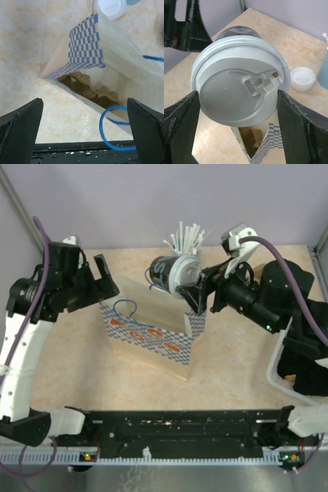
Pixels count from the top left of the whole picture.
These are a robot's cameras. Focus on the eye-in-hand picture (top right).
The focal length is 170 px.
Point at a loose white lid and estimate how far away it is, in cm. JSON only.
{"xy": [301, 78], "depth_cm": 62.6}
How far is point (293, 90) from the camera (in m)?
0.649
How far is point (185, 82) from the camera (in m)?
0.741
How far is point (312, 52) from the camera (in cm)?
73.9
